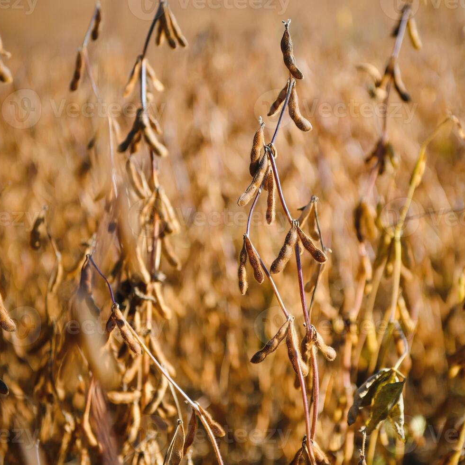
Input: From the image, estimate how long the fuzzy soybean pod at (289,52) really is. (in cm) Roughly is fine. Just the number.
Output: 4
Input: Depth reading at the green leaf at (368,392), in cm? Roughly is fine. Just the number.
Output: 42
